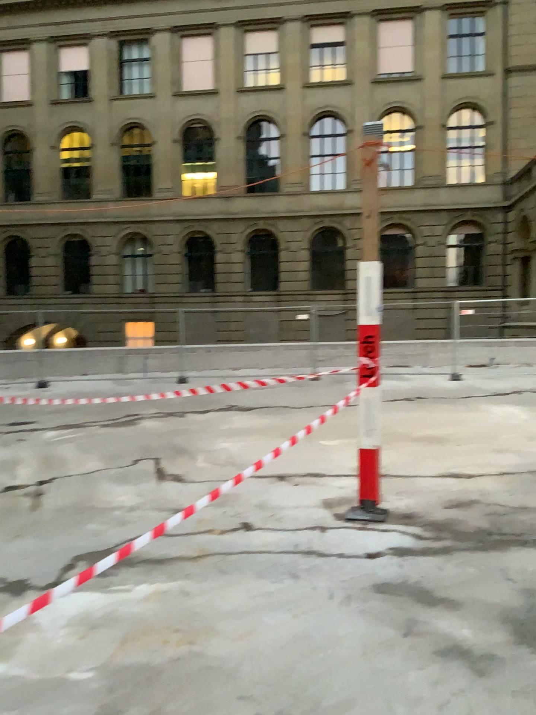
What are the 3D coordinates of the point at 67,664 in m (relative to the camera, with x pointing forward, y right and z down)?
(2.75, -0.93, 1.46)

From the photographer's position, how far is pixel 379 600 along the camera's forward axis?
3.23 m

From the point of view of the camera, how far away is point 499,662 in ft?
8.65

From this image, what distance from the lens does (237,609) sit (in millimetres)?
3213

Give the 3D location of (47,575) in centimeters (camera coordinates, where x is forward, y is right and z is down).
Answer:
(374, -138, 142)

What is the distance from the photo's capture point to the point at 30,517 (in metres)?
4.72

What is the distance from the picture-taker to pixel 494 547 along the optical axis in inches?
155

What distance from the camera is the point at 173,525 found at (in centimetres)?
456

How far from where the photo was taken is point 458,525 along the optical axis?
438 centimetres

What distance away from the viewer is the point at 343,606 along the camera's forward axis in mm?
3184

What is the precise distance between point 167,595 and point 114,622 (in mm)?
375

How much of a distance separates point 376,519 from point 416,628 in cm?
160

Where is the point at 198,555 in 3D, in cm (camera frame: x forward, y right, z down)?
(397, -46, 138)

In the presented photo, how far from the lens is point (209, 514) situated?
15.6ft
